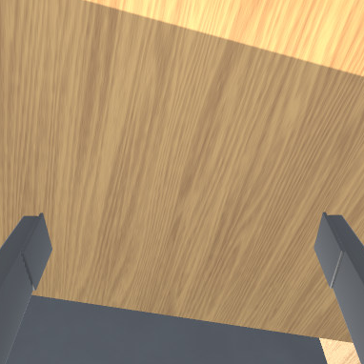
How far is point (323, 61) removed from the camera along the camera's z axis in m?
0.216

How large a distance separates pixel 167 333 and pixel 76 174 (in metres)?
0.379

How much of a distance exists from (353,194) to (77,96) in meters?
0.196

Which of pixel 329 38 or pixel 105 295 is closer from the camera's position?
pixel 329 38

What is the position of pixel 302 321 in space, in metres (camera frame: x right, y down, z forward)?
(0.110, 0.128, 0.349)

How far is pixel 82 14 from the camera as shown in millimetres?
203

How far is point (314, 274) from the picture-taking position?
315 mm

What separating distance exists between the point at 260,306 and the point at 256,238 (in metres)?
0.081

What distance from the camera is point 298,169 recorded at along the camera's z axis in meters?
0.257

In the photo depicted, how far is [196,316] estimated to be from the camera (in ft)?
1.132

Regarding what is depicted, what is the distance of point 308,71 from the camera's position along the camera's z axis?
0.719 feet

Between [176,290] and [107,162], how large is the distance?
134mm

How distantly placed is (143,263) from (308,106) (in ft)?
0.563

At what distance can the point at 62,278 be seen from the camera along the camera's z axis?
0.317m

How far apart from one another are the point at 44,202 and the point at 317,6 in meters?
0.211

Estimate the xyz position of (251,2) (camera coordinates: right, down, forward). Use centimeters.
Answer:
(3.6, -9.3, 19.9)

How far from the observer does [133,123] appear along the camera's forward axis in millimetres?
238

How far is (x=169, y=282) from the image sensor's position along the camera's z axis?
1.049 feet

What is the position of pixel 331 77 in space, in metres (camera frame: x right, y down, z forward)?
(0.087, -0.061, 0.221)
